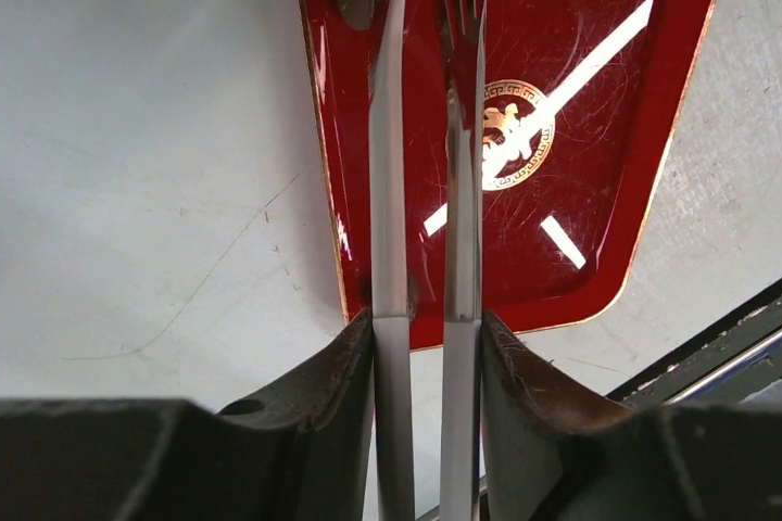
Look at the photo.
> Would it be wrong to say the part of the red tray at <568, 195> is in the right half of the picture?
no
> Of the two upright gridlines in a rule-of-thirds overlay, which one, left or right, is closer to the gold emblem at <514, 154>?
right
